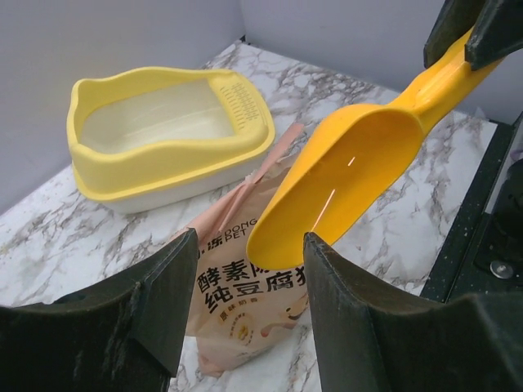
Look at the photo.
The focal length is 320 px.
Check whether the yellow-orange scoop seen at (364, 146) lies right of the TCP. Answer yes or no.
yes
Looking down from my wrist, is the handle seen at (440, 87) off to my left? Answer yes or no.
no
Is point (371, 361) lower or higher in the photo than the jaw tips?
lower
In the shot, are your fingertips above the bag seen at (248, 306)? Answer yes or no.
yes
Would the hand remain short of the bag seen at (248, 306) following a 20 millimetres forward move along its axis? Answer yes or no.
yes
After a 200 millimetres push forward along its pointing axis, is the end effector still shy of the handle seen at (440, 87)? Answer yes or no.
no
